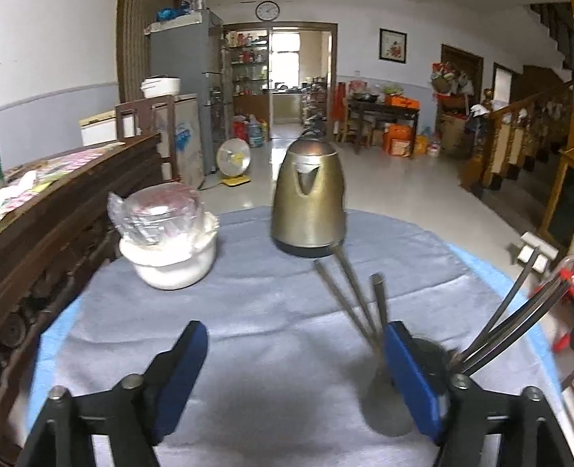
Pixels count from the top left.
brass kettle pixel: (x=309, y=198)
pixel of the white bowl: (x=171, y=257)
